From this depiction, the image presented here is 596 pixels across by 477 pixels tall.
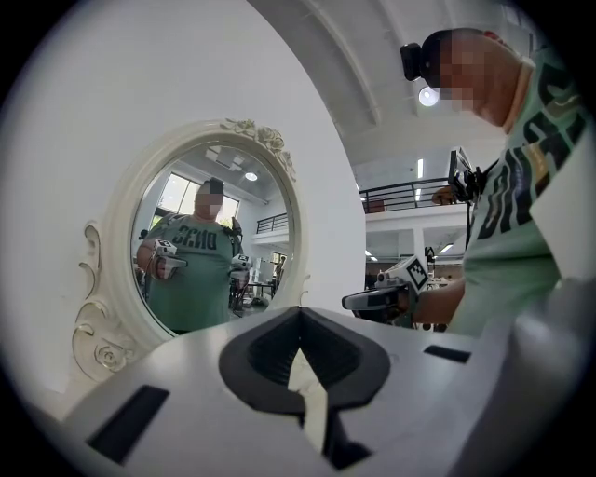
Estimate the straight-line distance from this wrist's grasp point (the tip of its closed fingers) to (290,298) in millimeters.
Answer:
386

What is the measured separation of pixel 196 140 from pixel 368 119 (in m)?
6.100

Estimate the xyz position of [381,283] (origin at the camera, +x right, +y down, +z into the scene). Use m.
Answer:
(0.183, 0.100, 0.273)

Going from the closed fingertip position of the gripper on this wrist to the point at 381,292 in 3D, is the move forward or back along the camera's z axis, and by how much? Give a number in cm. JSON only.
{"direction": "forward", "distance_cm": 11.6}

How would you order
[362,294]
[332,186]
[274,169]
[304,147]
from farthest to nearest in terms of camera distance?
[332,186], [304,147], [274,169], [362,294]

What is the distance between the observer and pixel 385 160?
439.5cm

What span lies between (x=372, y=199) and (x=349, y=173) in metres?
3.075

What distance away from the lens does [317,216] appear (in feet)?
2.121

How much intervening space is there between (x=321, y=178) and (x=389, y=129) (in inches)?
222.21

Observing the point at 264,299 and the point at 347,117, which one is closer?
the point at 264,299

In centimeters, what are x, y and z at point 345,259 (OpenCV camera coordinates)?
(34.0, 15.1, 95.4)

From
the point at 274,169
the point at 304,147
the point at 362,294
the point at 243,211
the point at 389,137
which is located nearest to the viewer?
the point at 362,294

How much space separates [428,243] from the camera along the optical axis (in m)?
3.507

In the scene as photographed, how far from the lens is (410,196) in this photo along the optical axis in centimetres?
312.7

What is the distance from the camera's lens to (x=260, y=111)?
400 millimetres

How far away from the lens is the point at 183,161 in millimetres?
254

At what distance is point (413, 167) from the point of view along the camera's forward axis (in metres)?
4.312

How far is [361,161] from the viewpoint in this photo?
15.454 ft

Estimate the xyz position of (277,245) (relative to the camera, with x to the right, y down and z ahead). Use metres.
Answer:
(-0.071, 0.026, 0.483)

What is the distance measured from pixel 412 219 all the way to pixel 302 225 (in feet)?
12.035

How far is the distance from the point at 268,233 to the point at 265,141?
309 millimetres

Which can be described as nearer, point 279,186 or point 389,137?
point 279,186

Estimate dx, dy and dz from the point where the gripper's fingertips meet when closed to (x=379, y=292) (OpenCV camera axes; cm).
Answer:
(14.1, 4.5, 11.7)

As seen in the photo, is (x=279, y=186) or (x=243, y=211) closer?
(x=243, y=211)

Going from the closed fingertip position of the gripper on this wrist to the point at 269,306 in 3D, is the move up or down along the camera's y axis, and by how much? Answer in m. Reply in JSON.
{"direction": "down", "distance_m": 0.175}

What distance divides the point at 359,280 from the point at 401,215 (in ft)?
9.297

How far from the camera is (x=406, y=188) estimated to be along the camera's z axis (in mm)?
3375
